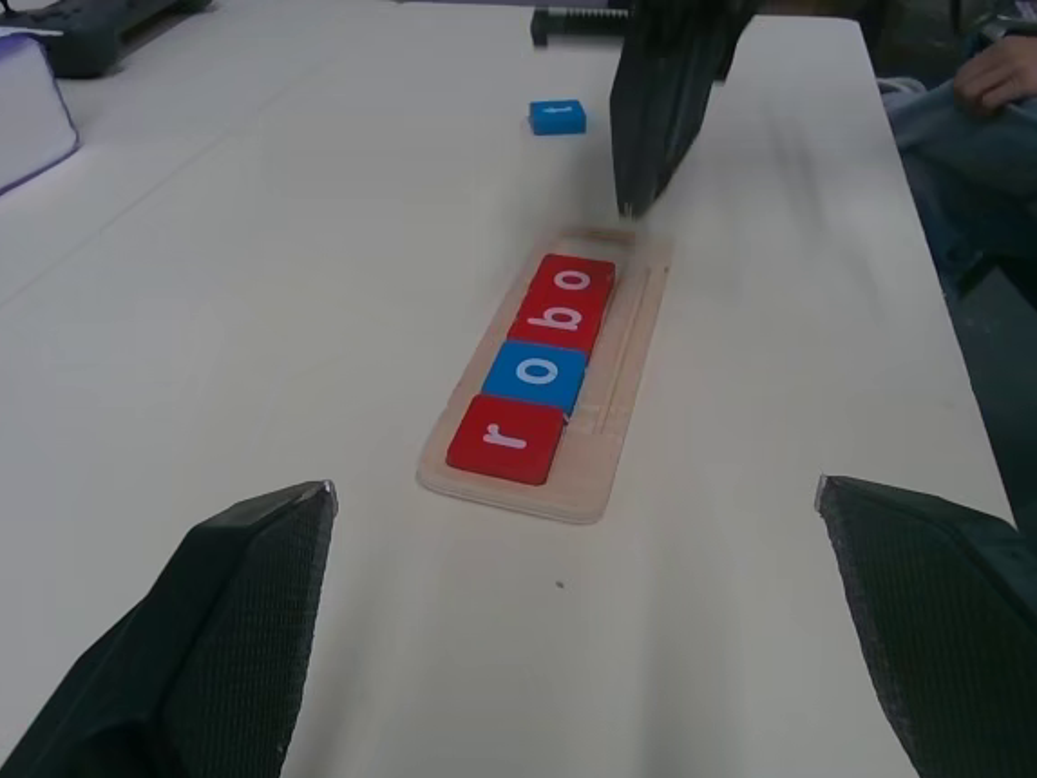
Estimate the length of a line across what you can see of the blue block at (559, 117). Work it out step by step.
True size: about 3.3 cm
Edge pixels: (529, 117), (585, 117)
Size in pixels = 585 - 529 = 56 px
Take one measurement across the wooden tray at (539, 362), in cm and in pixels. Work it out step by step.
True size: about 6.5 cm
Edge pixels: (476, 346), (637, 389)
Size in pixels = sqrt((637 - 476)^2 + (389 - 346)^2) = 167 px
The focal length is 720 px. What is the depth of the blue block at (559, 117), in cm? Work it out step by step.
Distance = focal length * true size / size in pixels = 720 * 3.3 / 56 = 42.4 cm
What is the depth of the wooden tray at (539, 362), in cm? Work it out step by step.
Distance = focal length * true size / size in pixels = 720 * 6.5 / 167 = 28.0 cm
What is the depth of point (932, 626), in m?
0.076
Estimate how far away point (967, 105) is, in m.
0.892
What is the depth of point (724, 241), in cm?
34.0
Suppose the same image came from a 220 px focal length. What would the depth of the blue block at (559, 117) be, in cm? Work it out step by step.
Distance = focal length * true size / size in pixels = 220 * 3.3 / 56 = 13.0 cm
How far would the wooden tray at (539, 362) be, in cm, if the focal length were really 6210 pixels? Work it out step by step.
Distance = focal length * true size / size in pixels = 6210 * 6.5 / 167 = 241.7 cm
